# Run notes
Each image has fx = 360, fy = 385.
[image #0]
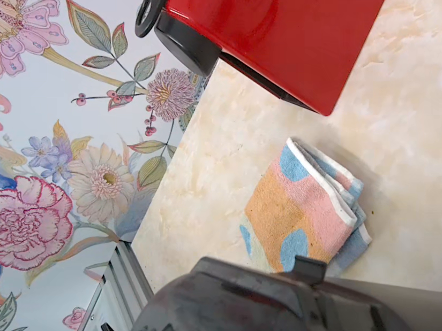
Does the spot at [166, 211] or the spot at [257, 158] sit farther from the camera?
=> the spot at [166, 211]
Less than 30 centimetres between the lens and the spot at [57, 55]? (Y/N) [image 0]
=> N
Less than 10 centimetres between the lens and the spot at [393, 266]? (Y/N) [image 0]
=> N
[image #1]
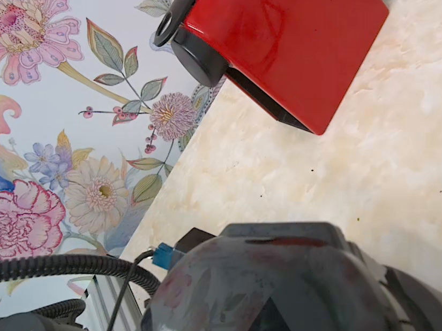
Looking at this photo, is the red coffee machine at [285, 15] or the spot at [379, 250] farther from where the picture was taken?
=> the red coffee machine at [285, 15]
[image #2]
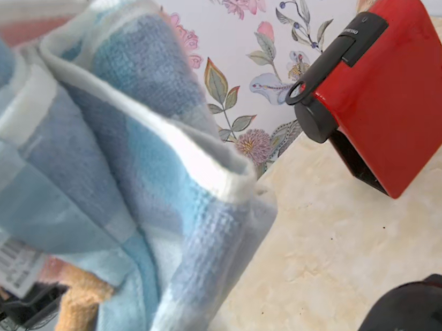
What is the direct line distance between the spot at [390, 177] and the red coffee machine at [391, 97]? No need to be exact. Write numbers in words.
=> ten centimetres
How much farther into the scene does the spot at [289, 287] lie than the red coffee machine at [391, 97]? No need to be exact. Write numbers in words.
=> ten centimetres
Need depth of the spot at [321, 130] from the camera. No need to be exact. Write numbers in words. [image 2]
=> forty-four centimetres
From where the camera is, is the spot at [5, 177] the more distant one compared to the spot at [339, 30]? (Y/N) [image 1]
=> Y
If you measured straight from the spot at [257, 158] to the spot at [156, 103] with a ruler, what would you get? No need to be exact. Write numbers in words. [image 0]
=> thirty centimetres
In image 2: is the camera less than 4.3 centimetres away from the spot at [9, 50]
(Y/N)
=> N
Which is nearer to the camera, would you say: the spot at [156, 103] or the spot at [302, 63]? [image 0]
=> the spot at [302, 63]
